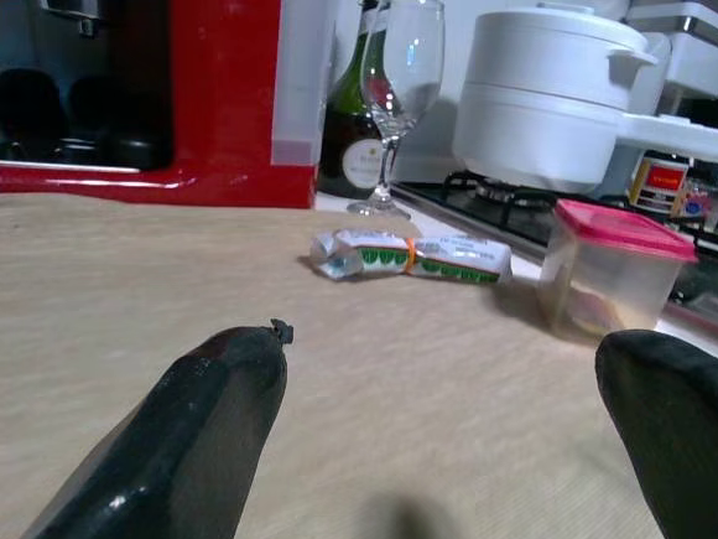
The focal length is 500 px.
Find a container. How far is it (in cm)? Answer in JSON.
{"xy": [612, 265], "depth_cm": 27.2}
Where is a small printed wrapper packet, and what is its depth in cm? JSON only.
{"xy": [344, 253], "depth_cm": 31.5}
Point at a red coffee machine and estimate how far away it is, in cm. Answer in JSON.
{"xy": [177, 102], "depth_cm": 33.0}
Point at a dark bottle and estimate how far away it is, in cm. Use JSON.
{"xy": [350, 141], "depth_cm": 53.3}
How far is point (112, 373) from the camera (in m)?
0.185
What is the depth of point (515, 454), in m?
0.182
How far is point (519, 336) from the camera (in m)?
0.280
